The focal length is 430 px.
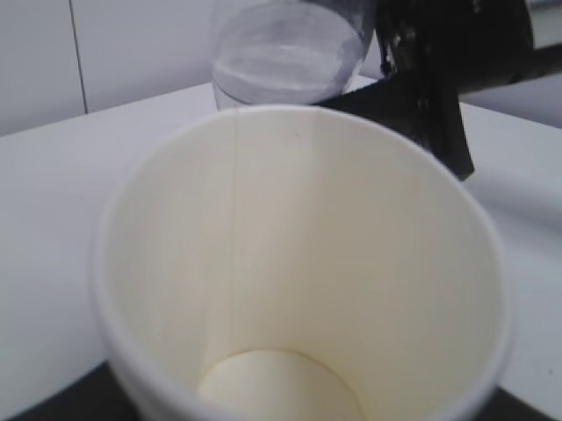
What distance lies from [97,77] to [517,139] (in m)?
0.455

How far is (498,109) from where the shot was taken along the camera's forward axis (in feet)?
1.923

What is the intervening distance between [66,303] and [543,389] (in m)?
0.230

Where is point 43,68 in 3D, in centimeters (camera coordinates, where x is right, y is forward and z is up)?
(-21.1, 38.8, 11.3)

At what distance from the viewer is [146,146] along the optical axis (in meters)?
0.375

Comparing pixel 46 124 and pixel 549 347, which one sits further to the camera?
pixel 46 124

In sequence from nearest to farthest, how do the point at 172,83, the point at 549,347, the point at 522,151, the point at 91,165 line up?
the point at 549,347
the point at 91,165
the point at 522,151
the point at 172,83

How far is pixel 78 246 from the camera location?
254mm

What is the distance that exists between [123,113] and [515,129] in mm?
444

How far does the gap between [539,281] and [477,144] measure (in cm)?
22.7

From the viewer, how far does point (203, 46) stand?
541 mm

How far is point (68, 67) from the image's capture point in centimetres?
40.7

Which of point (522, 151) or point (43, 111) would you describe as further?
point (522, 151)

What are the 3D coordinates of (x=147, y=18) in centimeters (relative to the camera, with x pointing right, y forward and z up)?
(-14.0, 45.9, 18.7)

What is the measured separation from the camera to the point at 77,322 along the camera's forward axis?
0.675 ft

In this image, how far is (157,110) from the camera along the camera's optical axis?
45.0 cm

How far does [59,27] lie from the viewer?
1.266 ft
